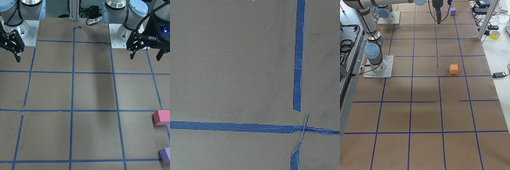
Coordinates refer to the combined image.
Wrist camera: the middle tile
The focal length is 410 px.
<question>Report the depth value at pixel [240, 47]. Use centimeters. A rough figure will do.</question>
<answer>51 cm.</answer>
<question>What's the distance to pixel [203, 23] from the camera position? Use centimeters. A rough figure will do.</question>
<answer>52 cm.</answer>
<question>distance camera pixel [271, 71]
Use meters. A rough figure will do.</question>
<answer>0.51 m.</answer>
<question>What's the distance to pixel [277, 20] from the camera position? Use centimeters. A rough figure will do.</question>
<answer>51 cm.</answer>
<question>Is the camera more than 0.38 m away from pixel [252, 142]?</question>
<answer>Yes.</answer>
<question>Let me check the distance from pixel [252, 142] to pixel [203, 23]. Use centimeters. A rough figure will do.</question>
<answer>16 cm.</answer>
